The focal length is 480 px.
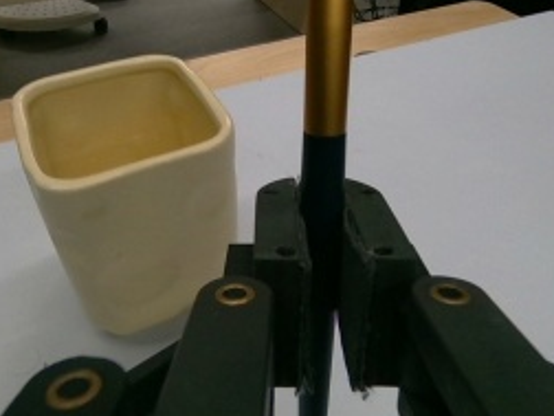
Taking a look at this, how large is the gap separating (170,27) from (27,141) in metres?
1.776

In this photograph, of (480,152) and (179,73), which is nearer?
(179,73)

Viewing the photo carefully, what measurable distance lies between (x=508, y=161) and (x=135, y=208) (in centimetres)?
29.4

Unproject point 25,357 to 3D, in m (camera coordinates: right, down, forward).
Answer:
(-0.125, 0.074, 0.235)

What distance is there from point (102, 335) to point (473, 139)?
0.307 metres

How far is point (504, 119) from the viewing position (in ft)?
1.326

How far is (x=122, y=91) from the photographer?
0.232m

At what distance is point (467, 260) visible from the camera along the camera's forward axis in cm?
29.3

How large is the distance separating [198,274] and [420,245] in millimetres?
144

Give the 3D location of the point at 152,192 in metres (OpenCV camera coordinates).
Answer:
(-0.048, -0.006, 0.183)

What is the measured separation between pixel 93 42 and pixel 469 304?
73.42 inches

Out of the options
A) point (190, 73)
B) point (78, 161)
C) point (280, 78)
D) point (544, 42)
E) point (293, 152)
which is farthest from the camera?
point (544, 42)

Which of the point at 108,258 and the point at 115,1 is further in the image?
the point at 115,1

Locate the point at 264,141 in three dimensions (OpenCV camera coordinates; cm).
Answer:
(-1.0, -5.1, 36.5)

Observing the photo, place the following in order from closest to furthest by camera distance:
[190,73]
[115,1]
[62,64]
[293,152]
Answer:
1. [190,73]
2. [293,152]
3. [62,64]
4. [115,1]

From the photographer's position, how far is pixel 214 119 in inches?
8.00

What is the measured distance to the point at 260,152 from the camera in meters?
0.357

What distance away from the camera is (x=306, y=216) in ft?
0.255

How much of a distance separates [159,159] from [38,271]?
0.468 ft

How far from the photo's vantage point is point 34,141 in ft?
0.641

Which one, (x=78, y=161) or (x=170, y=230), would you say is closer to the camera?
(x=170, y=230)

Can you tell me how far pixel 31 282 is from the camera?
266 millimetres

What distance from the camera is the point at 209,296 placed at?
71 millimetres
